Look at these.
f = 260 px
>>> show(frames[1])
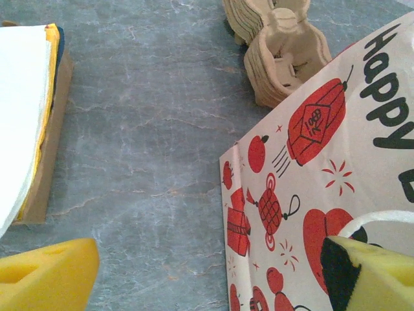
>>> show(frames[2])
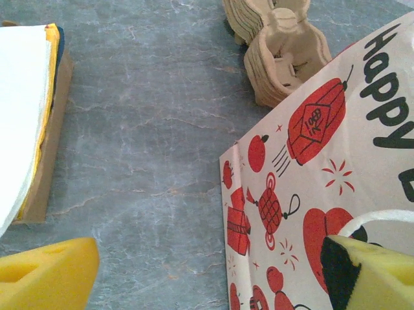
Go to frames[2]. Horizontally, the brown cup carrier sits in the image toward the right.
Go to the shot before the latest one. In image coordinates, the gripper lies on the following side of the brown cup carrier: left.
